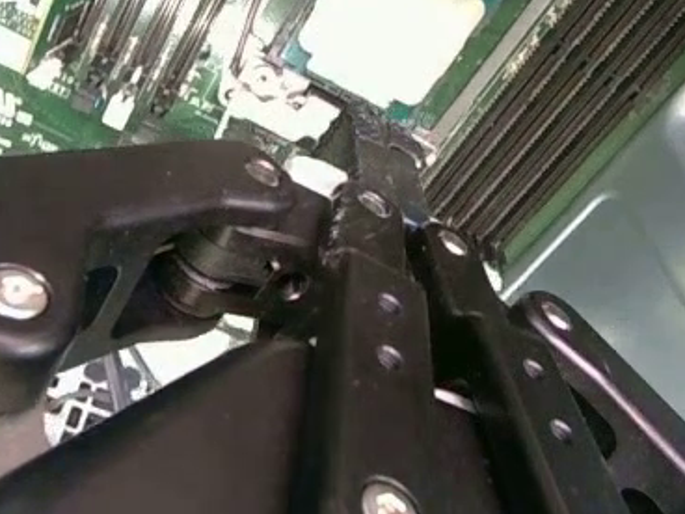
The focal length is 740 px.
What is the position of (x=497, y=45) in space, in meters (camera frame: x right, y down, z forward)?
(0.047, -0.063, 0.219)

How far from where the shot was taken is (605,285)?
0.754 ft

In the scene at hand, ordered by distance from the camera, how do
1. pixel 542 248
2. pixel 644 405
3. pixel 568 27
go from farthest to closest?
pixel 542 248 > pixel 568 27 > pixel 644 405

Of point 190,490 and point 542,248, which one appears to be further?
point 542,248

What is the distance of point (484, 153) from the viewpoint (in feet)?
0.796

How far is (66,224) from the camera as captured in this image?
0.081 metres

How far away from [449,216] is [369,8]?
81 millimetres

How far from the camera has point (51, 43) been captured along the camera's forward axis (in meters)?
0.193

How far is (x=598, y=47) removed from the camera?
0.715 ft

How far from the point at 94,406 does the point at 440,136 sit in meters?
0.183

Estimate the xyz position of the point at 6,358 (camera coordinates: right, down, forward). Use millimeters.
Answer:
(-30, 9, 64)

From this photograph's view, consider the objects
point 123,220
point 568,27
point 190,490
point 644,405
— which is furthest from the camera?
point 568,27

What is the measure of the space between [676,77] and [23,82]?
0.668ft

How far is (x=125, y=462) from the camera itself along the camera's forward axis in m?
0.063

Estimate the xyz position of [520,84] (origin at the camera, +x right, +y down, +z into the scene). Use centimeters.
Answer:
(5.5, -5.3, 22.6)

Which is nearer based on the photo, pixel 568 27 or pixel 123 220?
pixel 123 220

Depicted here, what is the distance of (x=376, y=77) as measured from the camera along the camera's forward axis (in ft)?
0.712

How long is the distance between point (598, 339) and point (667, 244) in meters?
0.105

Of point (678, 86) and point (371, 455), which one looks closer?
point (371, 455)

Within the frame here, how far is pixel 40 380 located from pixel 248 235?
0.042 m

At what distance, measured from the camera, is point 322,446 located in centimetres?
6.8

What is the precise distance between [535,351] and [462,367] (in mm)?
10

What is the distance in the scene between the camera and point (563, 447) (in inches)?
3.32
